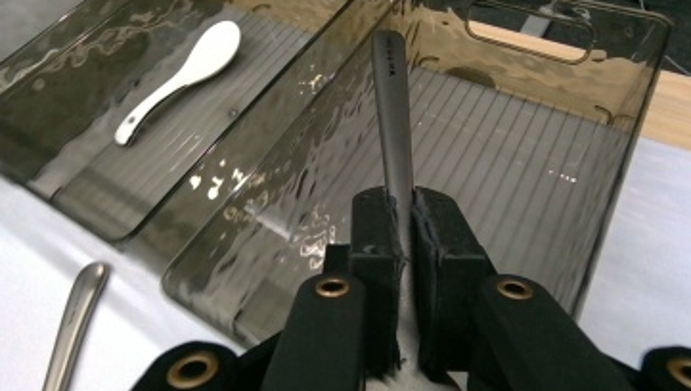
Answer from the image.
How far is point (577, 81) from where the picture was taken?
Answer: 27.8 centimetres.
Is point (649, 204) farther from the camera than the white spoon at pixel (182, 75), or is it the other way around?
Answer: The white spoon at pixel (182, 75).
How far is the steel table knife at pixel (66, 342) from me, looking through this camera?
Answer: 25.0 centimetres.
